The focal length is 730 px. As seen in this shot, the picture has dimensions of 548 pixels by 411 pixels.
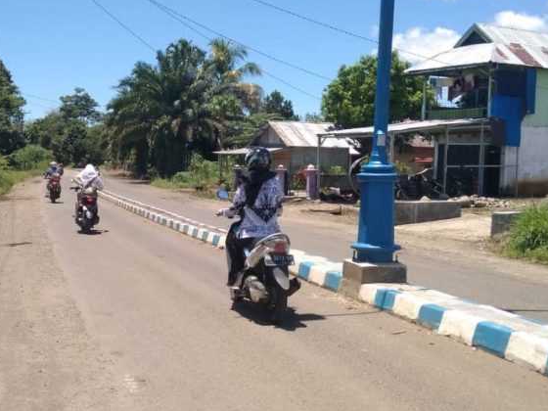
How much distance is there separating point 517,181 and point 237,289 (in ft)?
75.4

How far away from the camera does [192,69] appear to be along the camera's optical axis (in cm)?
5003

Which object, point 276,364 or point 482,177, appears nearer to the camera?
point 276,364

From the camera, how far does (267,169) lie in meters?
7.47

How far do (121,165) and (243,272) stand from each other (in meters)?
64.7

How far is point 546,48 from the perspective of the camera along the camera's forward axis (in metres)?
30.7

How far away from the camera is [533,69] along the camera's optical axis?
93.0 feet

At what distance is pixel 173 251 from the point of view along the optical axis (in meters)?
13.0

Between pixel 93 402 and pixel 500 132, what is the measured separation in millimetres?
25357

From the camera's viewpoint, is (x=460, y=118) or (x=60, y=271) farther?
(x=460, y=118)

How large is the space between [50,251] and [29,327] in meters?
6.03

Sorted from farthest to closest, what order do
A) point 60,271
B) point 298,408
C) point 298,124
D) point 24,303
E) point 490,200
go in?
point 298,124 → point 490,200 → point 60,271 → point 24,303 → point 298,408

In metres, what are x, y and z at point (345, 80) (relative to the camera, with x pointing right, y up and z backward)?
(4.09, 7.21, -43.47)

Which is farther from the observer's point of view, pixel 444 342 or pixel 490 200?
pixel 490 200

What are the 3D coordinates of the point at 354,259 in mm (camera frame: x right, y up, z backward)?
(940, -647, -8748)

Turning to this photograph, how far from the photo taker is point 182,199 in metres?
33.1

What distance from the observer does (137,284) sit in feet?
30.4

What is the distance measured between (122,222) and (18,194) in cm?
1650

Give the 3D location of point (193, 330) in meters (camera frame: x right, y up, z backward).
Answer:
(-0.76, -1.17, -6.78)

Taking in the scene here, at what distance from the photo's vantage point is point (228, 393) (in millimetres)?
4932

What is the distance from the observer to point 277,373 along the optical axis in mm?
5439

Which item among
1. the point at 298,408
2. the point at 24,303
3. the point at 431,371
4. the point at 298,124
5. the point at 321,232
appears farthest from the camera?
the point at 298,124

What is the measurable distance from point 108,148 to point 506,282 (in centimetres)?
4842
